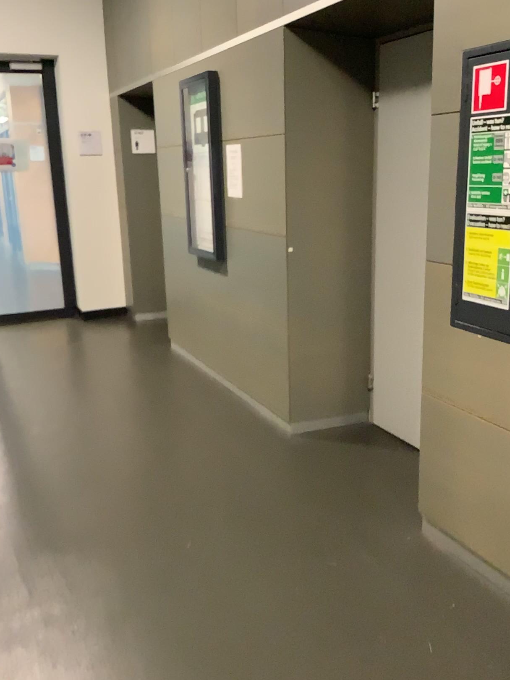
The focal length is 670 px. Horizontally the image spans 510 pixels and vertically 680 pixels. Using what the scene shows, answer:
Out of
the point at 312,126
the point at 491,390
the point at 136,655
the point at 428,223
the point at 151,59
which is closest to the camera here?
the point at 136,655

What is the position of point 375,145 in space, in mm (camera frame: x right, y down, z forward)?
(620, -1005, 3443)

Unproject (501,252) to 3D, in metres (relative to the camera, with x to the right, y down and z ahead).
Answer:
(0.77, -0.28, 2.10)

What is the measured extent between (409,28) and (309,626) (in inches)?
99.4

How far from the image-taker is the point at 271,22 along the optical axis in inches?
125

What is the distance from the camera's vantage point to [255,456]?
3.48m

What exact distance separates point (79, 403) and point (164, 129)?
204cm

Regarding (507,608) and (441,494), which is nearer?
(507,608)

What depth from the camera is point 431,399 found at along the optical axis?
2498 mm

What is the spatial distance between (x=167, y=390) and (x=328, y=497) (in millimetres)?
1781

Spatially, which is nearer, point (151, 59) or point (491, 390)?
point (491, 390)

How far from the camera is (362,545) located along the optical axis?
2632 millimetres

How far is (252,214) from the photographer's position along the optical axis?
3.71m

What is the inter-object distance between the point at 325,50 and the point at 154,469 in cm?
222

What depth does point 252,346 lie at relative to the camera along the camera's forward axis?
156 inches

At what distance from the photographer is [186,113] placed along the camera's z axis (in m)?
4.59

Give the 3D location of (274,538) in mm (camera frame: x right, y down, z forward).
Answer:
(78, 786, 2696)

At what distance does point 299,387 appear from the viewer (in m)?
3.61

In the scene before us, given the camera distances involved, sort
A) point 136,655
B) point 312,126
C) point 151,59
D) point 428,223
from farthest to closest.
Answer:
point 151,59
point 312,126
point 428,223
point 136,655

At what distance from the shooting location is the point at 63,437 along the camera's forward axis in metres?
3.76

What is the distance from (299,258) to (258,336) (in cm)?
61

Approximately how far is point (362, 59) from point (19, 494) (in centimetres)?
269

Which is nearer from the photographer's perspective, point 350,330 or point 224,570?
point 224,570
